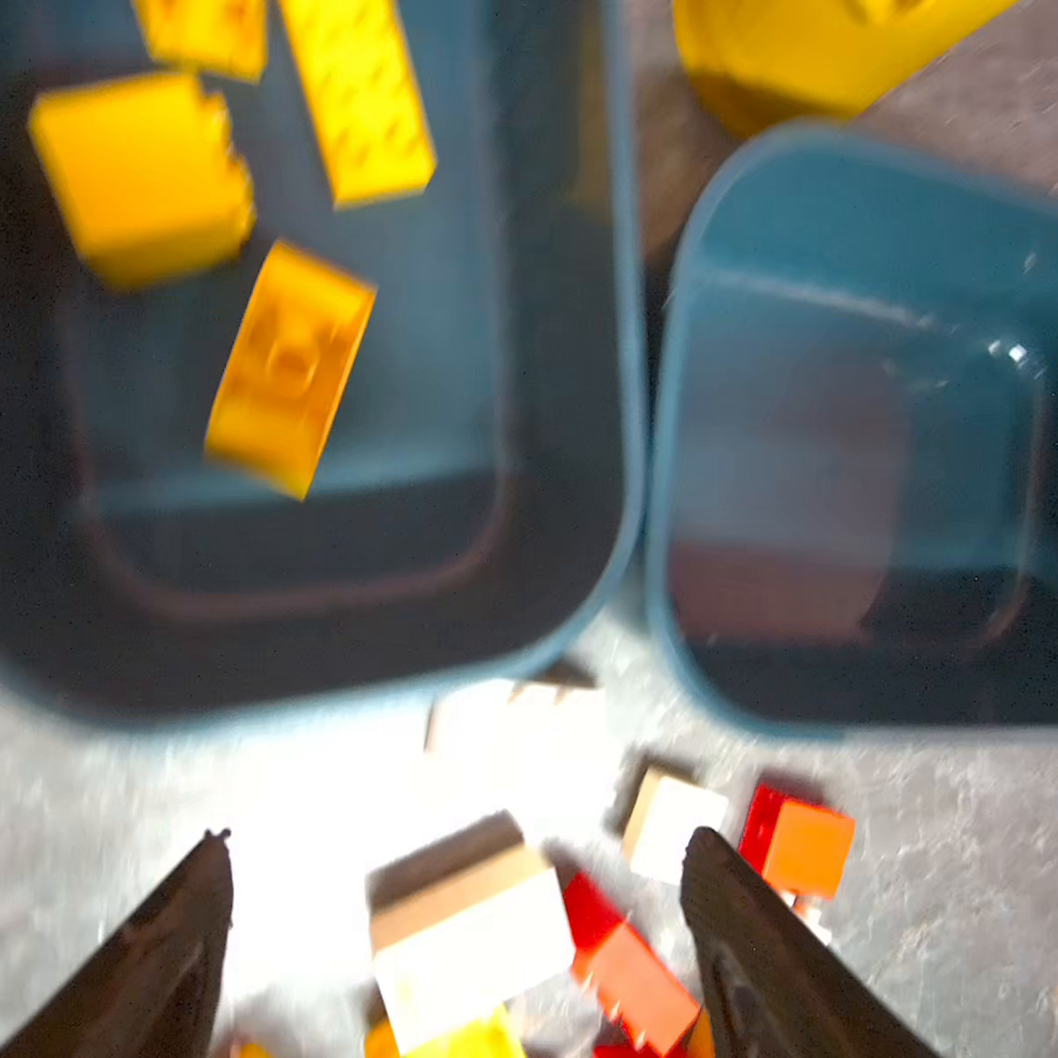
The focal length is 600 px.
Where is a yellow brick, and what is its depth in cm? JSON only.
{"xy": [150, 178], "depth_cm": 15.1}
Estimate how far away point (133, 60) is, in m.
0.175
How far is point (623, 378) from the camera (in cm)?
15.3
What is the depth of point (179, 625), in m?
0.178
